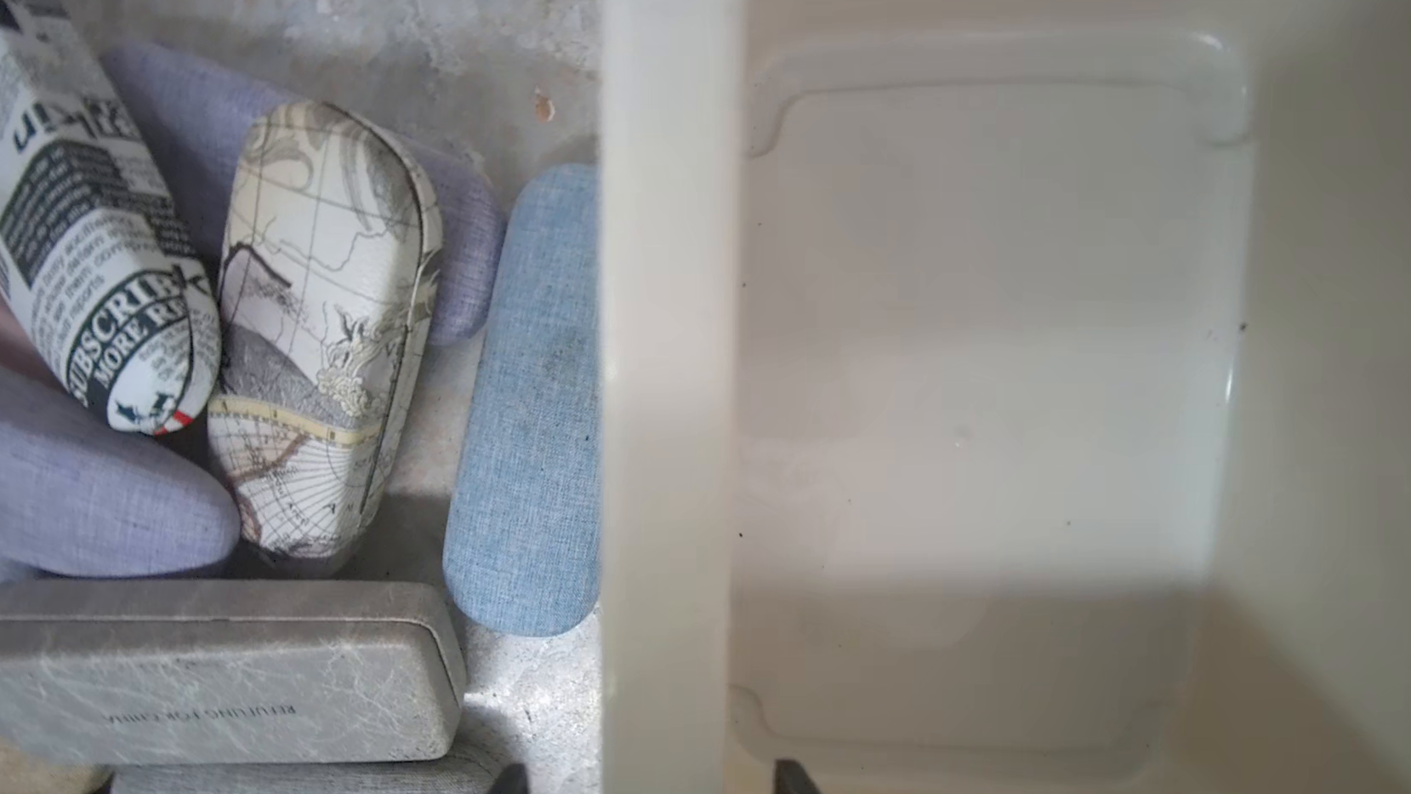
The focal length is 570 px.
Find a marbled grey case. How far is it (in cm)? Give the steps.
Location: (105, 670)
Opposite edges: (193, 763), (194, 580)
Size in the image = sqrt((194 - 193)**2 + (763 - 580)**2) = 183 px
Real size ~ 6.8 cm
Depth = focal length * real size / size in the image = 570 * 6.8 / 183 = 21.2 cm
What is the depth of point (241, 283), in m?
0.178
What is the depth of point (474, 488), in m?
0.204
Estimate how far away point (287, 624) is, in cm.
19.7
